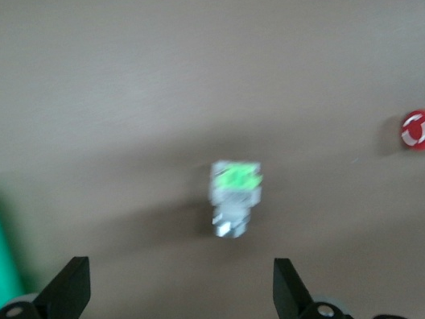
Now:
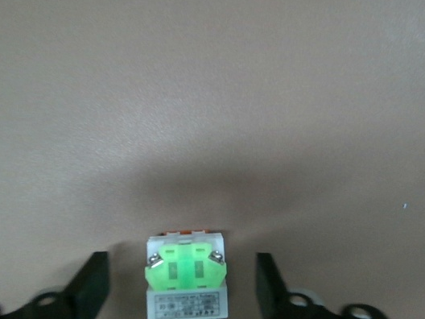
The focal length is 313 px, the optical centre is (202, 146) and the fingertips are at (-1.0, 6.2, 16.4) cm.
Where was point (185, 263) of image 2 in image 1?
[236, 176]
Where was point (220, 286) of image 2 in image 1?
[253, 189]
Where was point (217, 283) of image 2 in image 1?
[252, 187]
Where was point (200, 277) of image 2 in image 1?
[244, 183]
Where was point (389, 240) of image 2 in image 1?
[345, 177]
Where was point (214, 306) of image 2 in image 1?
[249, 199]
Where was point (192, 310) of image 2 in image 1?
[238, 200]
